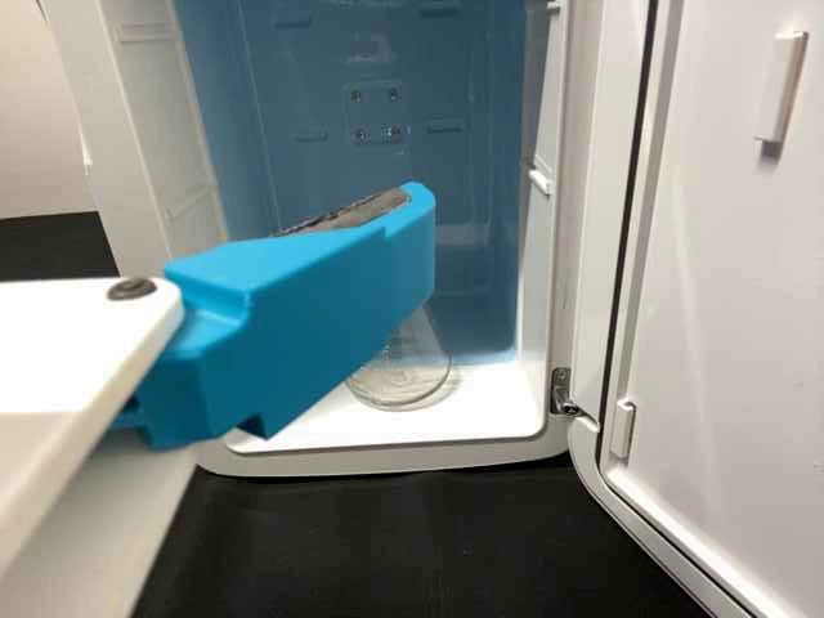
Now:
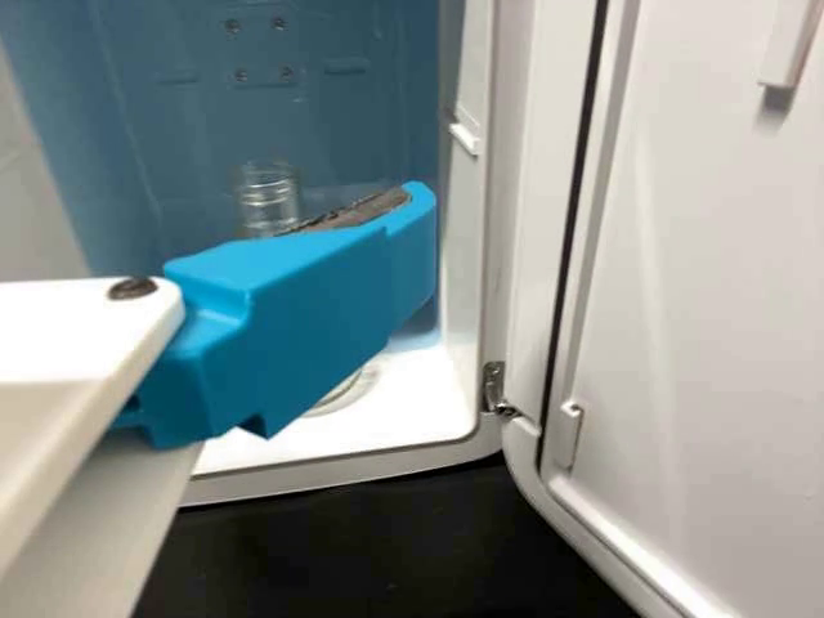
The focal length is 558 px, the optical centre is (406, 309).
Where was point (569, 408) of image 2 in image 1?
[624, 404]
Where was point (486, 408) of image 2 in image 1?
[553, 410]
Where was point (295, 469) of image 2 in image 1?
[389, 452]
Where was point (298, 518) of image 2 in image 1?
[389, 494]
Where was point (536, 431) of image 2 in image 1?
[596, 428]
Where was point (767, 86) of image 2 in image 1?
[763, 141]
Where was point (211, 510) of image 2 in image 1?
[320, 483]
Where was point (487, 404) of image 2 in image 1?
[555, 406]
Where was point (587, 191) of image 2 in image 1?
[635, 221]
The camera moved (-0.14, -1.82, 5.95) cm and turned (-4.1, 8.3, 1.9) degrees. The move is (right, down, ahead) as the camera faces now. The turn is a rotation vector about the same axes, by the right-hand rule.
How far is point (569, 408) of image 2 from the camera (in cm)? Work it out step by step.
In image 1: (624, 404)
Lens distortion: small
Without the rotation = (624, 404) rotated by (4.1, -8.3, -1.9) degrees = (536, 354)
Disparity in y = 354 - 408 = -54 px
Pixels from centre = 354 - 309 = 45 px
Depth = (focal length × move down - pixels from centre × move ahead) / disparity = (558 × (-1.82) - 45 × 5.95) / (-54) = (-1015.56 - 267.75) / (-54) = -1283.31 / (-54) = 23.8 cm
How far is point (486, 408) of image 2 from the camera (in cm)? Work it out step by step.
In image 1: (553, 410)
Lens distortion: small
Without the rotation = (553, 410) rotated by (4.1, -8.3, -1.9) degrees = (471, 364)
Disparity in y = 364 - 408 = -44 px
Pixels from centre = 364 - 309 = 55 px
Depth = (focal length × move down - pixels from centre × move ahead) / disparity = (558 × (-1.82) - 55 × 5.95) / (-44) = (-1015.56 - 327.25) / (-44) = -1342.81 / (-44) = 30.5 cm
